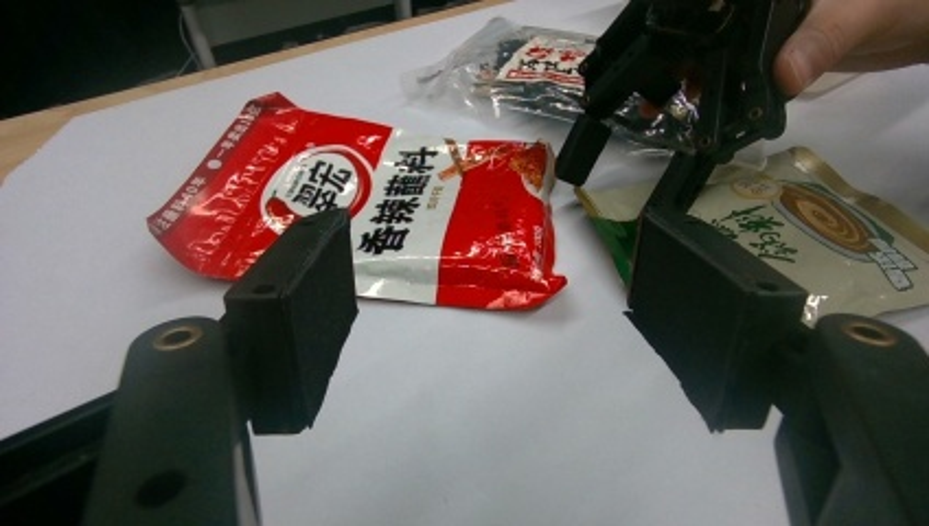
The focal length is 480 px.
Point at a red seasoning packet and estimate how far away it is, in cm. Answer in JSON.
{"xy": [443, 198], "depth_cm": 28.4}
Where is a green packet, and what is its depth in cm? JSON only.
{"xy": [833, 235], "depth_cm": 25.9}
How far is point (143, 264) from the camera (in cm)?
26.1
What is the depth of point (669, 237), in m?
0.09
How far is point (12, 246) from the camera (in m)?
0.27
